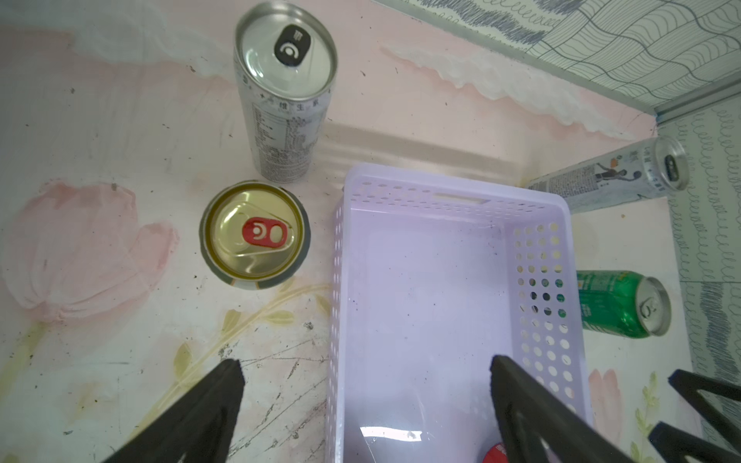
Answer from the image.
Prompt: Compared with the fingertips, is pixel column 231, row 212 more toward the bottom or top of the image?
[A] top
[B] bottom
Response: [A]

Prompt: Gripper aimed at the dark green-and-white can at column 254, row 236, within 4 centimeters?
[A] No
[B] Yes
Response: [A]

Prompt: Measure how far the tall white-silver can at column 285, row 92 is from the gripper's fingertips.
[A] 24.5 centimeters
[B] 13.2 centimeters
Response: [B]

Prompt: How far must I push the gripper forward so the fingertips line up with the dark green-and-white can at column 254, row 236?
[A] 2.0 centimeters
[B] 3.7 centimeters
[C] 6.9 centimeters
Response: [C]

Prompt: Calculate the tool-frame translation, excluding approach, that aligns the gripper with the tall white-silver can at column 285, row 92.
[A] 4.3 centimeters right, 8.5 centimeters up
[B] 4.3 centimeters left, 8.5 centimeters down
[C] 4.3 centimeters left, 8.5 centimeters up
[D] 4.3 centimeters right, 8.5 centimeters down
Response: [C]

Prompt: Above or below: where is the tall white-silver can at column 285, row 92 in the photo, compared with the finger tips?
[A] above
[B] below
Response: [A]

